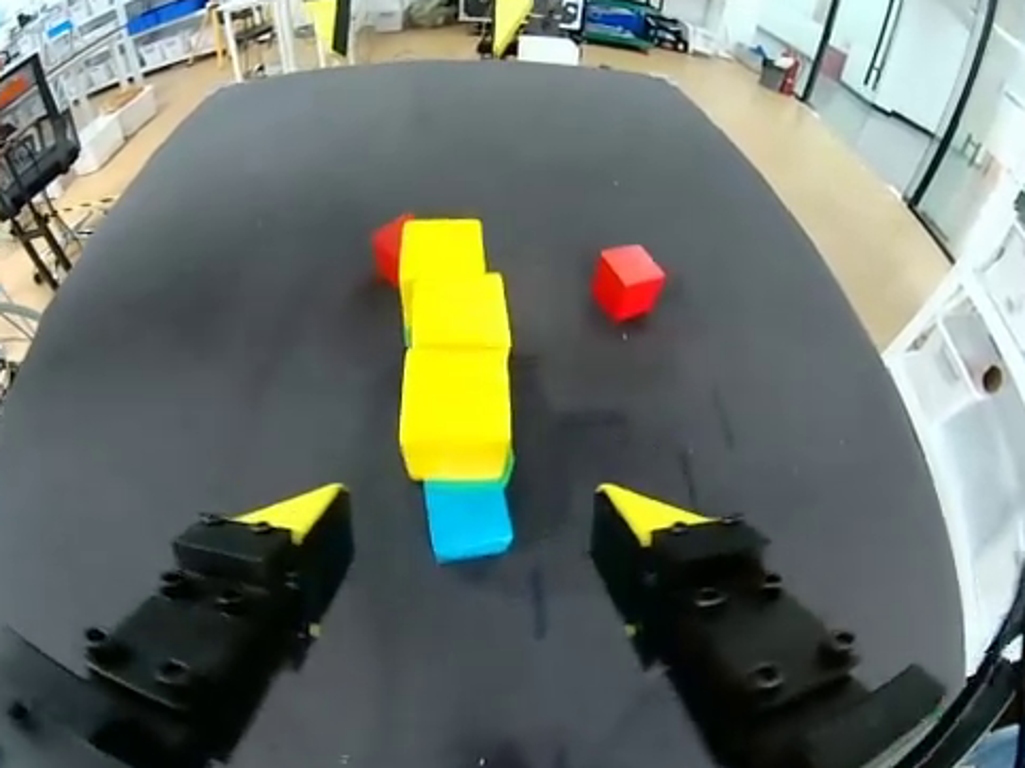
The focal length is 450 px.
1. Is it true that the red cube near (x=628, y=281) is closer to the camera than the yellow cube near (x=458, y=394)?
no
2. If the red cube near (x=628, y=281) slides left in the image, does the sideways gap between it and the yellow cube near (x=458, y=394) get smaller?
yes
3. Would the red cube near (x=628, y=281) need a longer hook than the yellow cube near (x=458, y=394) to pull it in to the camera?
yes
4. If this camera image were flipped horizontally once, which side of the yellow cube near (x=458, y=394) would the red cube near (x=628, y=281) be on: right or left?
left
